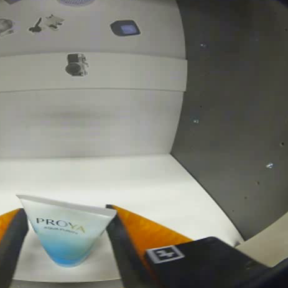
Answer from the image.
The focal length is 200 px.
Query: Determine the distance from the shelf floor near <85, 179> to pixel <166, 43>. Give it in mm.
Result: 284 mm.
Query: Determine the distance from pixel <98, 40> to pixel <134, 128>. Give it in mm.
Result: 178 mm.
Query: Determine the distance from pixel <172, 77> to pixel <6, 99>. Give it in mm.
Result: 278 mm.
